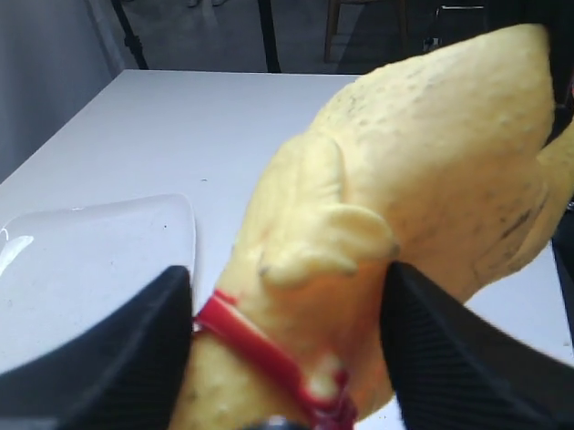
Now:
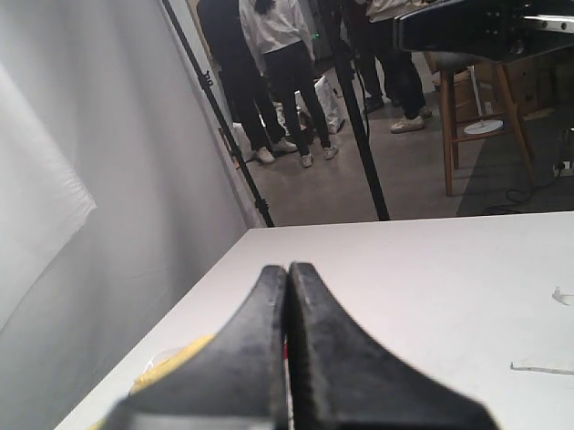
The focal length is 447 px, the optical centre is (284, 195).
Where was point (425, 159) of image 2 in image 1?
[304, 20]
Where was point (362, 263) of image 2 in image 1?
[272, 119]
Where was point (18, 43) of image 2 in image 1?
out of view
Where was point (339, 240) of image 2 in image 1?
[241, 90]
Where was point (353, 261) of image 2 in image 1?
[260, 115]
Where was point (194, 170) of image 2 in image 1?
out of view
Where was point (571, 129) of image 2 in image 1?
[442, 7]
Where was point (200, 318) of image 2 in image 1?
[65, 175]
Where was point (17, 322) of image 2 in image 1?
out of view
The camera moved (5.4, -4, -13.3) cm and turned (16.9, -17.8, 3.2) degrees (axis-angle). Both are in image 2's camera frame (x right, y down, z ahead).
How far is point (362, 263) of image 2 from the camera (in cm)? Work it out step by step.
In image 1: (272, 119)
Lens distortion: small
Without the rotation = (272, 119) rotated by (-16.9, 17.8, -3.2) degrees = (414, 249)
Shift in x = 414 - 362 = 52 px
Pixels from centre = 414 - 284 = 130 px
Depth = (focal length * move right - pixels from centre * move ahead) / shift = (447 * 5.4 - 130 * (-13.3)) / 52 = (2413.8 - (-1729)) / 52 = 4142.8 / 52 = 79.7 cm
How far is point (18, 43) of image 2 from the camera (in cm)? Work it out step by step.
In image 1: out of view, so can't triangulate
Depth ~ 78.0 cm
